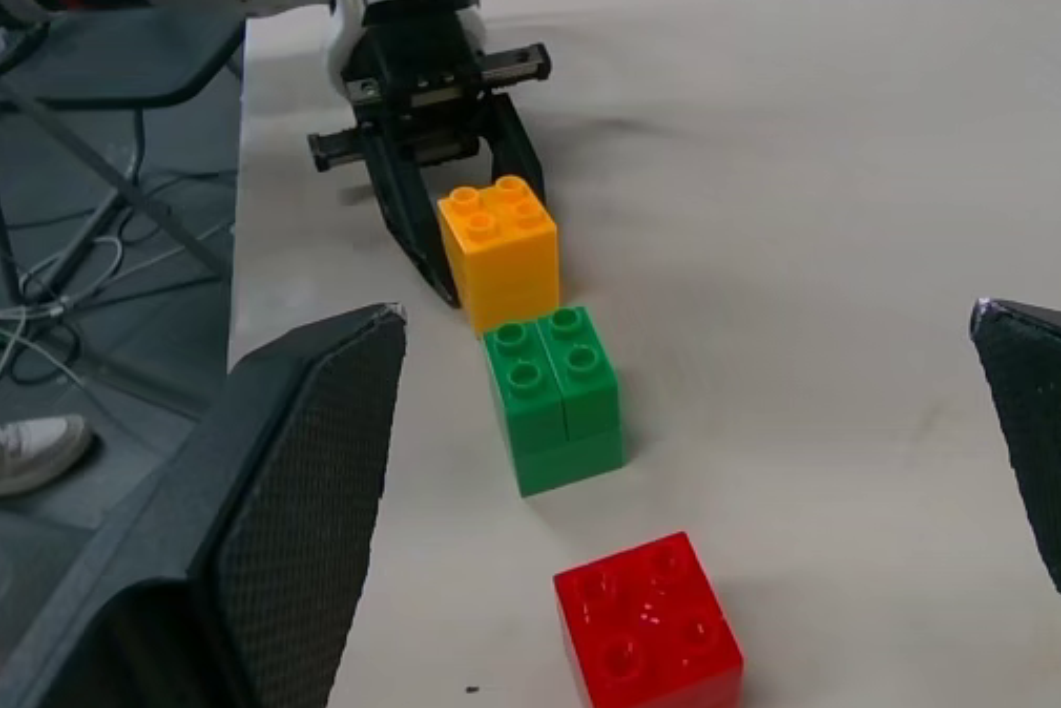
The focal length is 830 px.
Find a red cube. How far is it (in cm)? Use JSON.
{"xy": [656, 658], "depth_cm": 15.7}
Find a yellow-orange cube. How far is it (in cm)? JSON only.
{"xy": [498, 230], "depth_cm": 25.2}
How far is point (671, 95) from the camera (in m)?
0.378
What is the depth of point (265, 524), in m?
0.063
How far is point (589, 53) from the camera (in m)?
0.408
